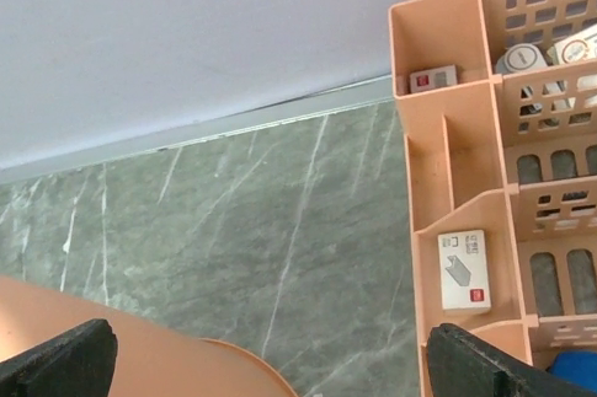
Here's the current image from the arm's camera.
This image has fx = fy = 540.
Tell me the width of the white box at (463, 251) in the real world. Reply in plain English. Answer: The white box at (463, 251): about 2.9 centimetres.
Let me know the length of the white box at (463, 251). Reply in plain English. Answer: 5.6 centimetres end to end.
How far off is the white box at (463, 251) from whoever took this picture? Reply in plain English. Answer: Maybe 35.7 centimetres.
